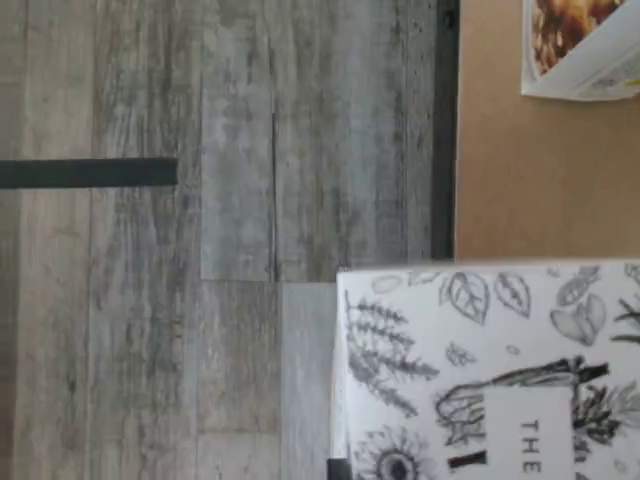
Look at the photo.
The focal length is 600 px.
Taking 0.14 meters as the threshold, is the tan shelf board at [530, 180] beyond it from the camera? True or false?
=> true
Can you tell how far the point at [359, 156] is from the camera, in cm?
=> 39.5 centimeters
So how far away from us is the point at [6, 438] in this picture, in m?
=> 0.392 meters
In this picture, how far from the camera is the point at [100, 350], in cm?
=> 39.3 centimeters
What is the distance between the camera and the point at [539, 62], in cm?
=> 28.8 centimeters
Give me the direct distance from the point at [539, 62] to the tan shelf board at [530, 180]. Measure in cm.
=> 6.1 centimeters
